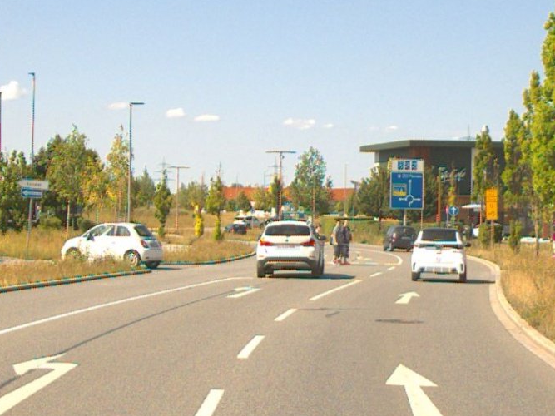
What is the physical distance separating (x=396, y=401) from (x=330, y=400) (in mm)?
572

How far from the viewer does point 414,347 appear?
1683 cm

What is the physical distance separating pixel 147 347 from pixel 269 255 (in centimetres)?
2123

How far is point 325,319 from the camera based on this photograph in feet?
69.7

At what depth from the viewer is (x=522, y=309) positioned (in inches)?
893

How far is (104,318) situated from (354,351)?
20.3 feet

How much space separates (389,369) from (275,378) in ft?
5.37

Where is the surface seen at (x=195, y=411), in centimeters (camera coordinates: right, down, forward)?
(-65, 154, 1065)

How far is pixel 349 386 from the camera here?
12.6 metres

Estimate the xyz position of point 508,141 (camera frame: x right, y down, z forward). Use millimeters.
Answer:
(10777, -2979, 62546)

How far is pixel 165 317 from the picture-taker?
21.2 metres

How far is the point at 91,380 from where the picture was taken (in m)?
12.6

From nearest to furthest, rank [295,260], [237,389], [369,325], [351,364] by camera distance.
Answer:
[237,389], [351,364], [369,325], [295,260]

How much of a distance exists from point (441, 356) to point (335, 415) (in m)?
5.31

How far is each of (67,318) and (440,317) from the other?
20.2 feet

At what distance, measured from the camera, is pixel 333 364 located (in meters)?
14.6

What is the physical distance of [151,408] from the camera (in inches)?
426

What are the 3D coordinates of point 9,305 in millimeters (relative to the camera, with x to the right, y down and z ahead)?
(-4946, 1715, 24784)

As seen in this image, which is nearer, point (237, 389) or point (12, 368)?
point (237, 389)

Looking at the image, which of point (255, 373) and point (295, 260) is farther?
point (295, 260)

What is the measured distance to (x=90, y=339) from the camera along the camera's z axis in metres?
16.9

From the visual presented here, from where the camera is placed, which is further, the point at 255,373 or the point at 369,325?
the point at 369,325

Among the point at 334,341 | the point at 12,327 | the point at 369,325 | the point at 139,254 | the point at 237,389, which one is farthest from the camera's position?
the point at 139,254
